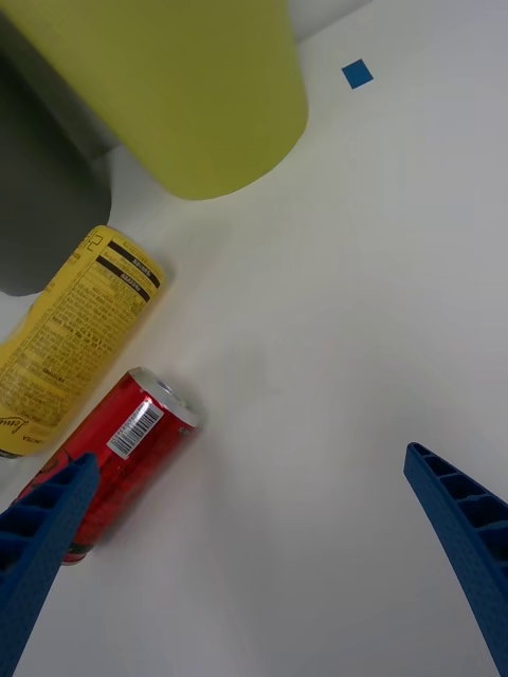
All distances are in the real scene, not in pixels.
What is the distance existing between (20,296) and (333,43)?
0.40 m

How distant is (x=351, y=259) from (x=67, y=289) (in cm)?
19.1

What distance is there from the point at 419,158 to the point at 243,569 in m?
0.29

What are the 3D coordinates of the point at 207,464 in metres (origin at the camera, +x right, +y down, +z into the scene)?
(-0.026, 0.074, 0.246)

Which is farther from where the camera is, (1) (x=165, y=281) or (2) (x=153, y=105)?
(1) (x=165, y=281)

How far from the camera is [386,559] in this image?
18.8 cm

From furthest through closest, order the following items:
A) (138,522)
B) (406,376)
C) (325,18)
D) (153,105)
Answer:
(325,18), (153,105), (138,522), (406,376)

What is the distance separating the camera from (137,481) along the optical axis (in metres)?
0.23

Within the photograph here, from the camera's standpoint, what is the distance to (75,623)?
0.23m

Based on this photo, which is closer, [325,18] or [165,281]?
[165,281]

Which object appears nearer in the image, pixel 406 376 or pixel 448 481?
pixel 448 481

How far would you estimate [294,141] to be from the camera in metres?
0.35

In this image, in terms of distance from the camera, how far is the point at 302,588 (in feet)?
0.64

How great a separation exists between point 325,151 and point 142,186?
19.0 cm

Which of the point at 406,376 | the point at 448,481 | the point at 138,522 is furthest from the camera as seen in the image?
the point at 138,522

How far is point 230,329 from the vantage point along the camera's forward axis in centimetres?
28.7

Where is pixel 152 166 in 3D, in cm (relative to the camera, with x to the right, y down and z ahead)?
(-8.5, -14.7, 35.2)

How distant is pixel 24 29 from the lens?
0.26 m

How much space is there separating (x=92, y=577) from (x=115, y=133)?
1.047 ft

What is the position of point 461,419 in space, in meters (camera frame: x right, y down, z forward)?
(0.103, 0.039, 0.203)

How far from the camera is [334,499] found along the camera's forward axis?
20.9cm

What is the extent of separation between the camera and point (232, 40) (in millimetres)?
263

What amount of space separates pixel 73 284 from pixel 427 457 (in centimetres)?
24.0
